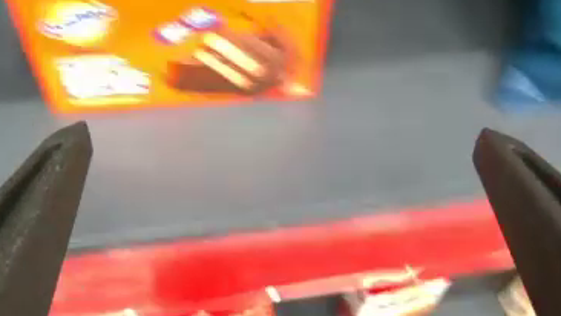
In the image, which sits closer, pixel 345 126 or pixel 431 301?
pixel 345 126

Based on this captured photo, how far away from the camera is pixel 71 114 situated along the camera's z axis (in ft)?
1.081

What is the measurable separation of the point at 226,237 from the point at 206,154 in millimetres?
60

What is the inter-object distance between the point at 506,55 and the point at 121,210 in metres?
0.309

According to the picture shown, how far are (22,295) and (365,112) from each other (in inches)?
11.38

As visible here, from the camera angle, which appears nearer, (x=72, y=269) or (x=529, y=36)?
(x=72, y=269)

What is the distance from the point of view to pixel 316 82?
36.5cm

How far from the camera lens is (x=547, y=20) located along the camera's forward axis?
347 millimetres

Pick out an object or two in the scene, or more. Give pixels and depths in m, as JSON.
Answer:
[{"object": "orange box", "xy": [169, 19], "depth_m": 0.288}]

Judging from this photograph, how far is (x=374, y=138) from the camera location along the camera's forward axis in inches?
13.08

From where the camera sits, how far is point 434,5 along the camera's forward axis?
439mm

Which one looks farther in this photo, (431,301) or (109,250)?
(431,301)

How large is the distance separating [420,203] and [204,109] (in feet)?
0.496

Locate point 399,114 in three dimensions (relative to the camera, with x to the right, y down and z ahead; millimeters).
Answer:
(80, -30, 349)

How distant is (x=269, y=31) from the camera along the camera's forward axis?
0.305m

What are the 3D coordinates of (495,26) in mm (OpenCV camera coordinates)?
(176, -108, 423)

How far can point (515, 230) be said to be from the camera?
0.109m

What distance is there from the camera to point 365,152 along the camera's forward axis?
0.324m
